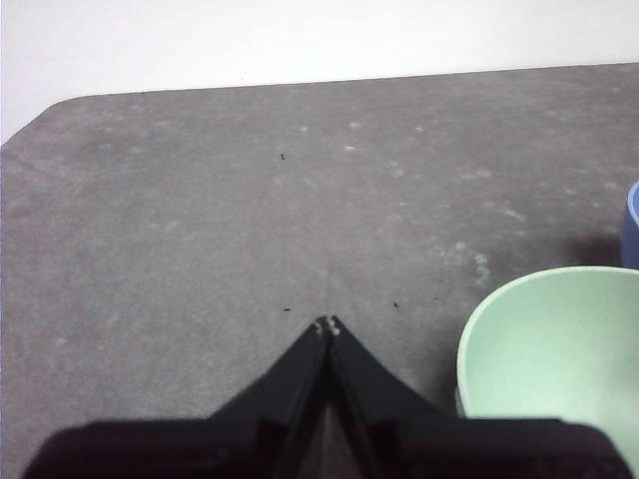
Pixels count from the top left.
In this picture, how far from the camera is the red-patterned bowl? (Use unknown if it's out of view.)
unknown
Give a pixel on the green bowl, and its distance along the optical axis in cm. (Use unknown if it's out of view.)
554,353, 22.3 cm
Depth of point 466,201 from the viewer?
42.0 cm
